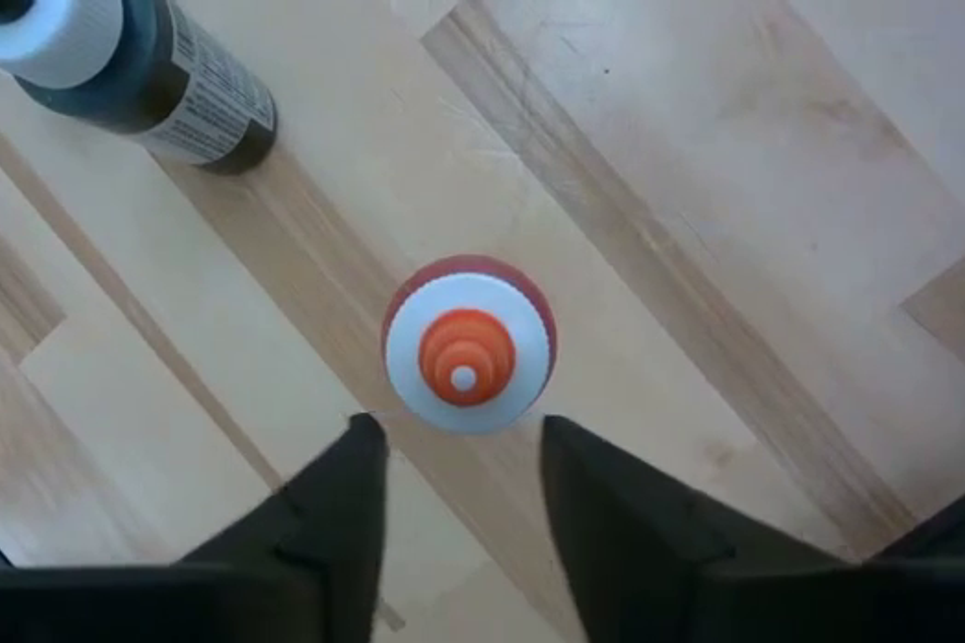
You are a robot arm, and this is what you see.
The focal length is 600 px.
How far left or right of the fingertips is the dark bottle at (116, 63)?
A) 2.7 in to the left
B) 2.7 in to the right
A
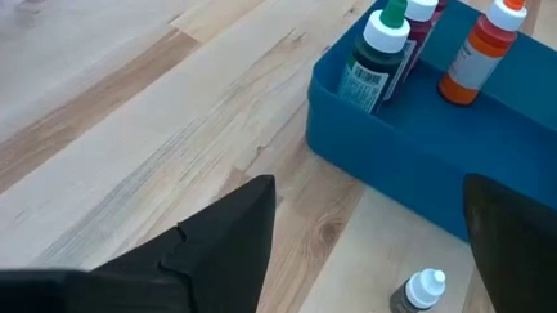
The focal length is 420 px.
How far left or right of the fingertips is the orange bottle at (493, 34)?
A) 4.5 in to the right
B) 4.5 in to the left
A
